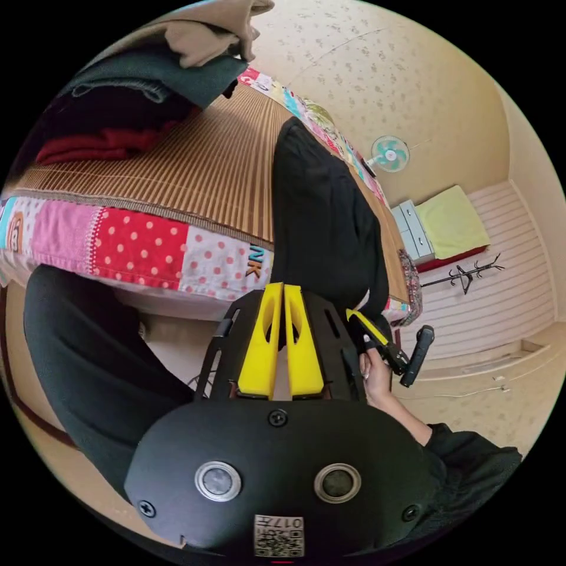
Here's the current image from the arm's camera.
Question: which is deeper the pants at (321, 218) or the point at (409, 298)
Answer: The point at (409, 298)

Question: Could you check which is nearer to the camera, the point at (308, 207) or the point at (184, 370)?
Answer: The point at (308, 207)

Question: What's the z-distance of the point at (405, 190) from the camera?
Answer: About 172.4 centimetres

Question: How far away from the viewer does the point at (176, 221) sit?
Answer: About 17.8 centimetres

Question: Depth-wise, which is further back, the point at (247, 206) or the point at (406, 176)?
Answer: The point at (406, 176)

